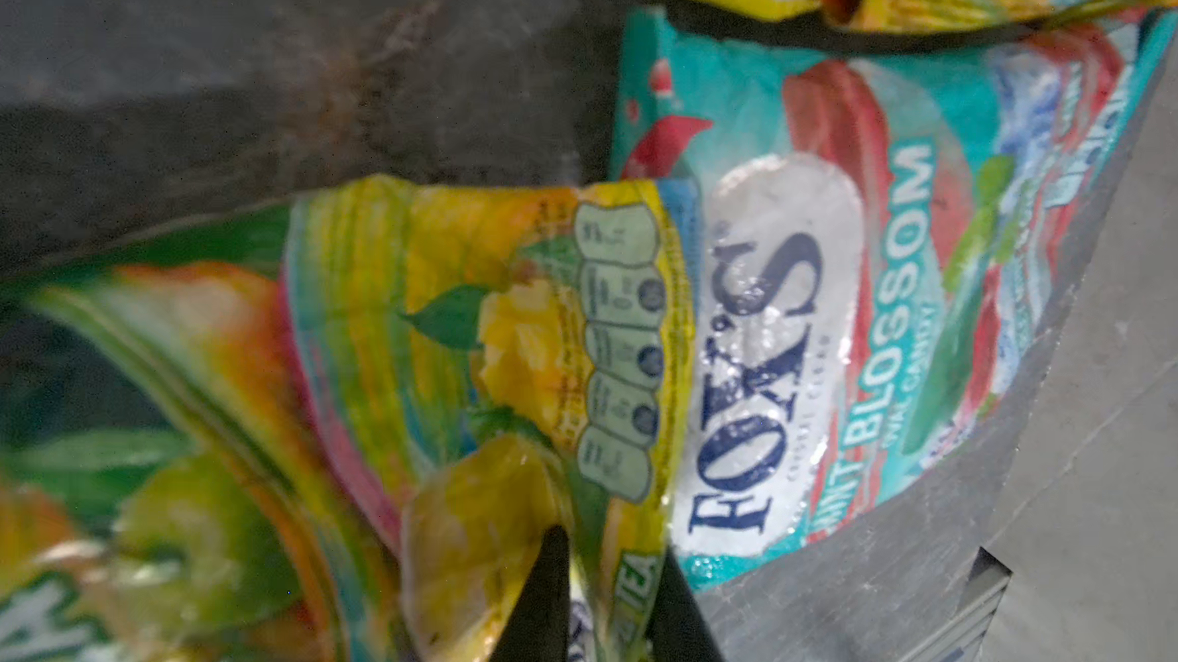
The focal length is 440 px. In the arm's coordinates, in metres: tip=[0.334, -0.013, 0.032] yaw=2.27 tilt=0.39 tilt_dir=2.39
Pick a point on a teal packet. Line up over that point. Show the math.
Teal packet: pixel (778, 313)
Spot straight below the gripper: (567, 467)
Offset right in the image ≈ 0.030 m
Offset up in the image ≈ 0.050 m
Image right, in the arm's axes = (cos(yaw), sin(yaw)) = (cos(2.27), sin(2.27)) = (-0.644, 0.765)
Image up, in the arm's axes = (-sin(yaw), cos(yaw)) = (-0.765, -0.644)
Move = offset right × image right + offset up × image up = 0.030 × (-0.644, 0.765) + 0.050 × (-0.765, -0.644) = (-0.058, -0.009) m
Target = tip + move = (0.334, -0.013) + (-0.058, -0.009) = (0.276, -0.022) m
Distance to move = √((-0.058)² + (-0.009)²) = 0.059 m
Lined up before moving (within 0.02 m)? 0.059 ≥ 0.02, so no
